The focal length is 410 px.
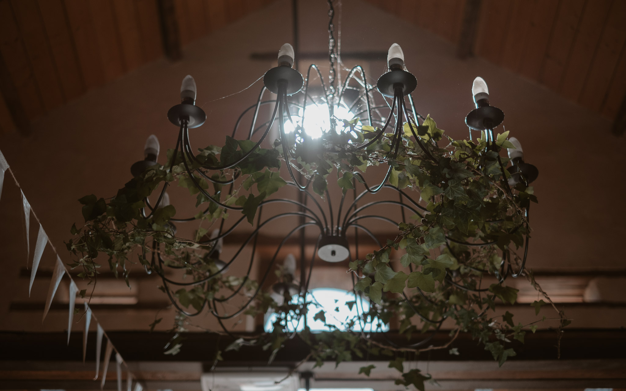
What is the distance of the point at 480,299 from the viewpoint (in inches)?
59.9

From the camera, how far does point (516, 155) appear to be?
4.18ft

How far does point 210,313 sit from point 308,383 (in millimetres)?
926

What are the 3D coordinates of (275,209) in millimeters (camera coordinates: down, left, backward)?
(116, 311, -3471)

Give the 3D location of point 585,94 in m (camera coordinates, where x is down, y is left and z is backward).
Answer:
(-0.80, -2.17, -3.29)

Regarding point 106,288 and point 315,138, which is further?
point 106,288

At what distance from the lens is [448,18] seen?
372 cm

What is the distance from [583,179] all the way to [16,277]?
4.33 metres

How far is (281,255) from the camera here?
332 cm

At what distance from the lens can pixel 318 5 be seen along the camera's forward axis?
12.9ft

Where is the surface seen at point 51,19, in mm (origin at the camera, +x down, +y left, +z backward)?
(-1324, 1961, -3111)

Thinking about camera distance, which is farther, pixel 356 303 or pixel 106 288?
pixel 106 288

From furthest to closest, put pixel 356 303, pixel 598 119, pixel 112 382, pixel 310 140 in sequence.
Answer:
pixel 598 119, pixel 112 382, pixel 356 303, pixel 310 140

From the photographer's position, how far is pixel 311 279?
3.29 meters

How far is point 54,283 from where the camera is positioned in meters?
1.24

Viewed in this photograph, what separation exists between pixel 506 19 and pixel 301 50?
66.6 inches

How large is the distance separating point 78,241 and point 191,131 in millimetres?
1654

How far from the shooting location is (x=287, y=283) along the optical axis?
80.2 inches

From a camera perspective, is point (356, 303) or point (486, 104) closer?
point (486, 104)

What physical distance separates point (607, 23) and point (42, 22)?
4.05m

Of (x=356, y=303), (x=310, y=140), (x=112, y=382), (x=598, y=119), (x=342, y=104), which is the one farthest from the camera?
(x=598, y=119)

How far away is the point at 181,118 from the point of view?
107 cm

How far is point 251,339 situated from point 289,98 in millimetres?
1415
